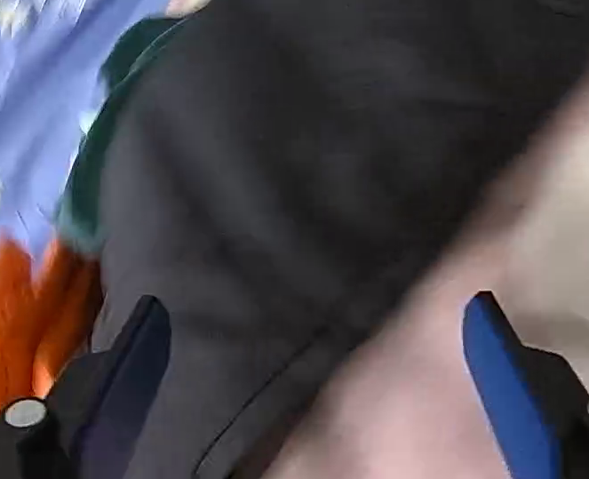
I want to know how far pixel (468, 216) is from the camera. 15.7cm
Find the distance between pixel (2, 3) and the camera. 88.8cm
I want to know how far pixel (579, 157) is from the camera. 13.7cm
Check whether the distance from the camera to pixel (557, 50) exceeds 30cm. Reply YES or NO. NO
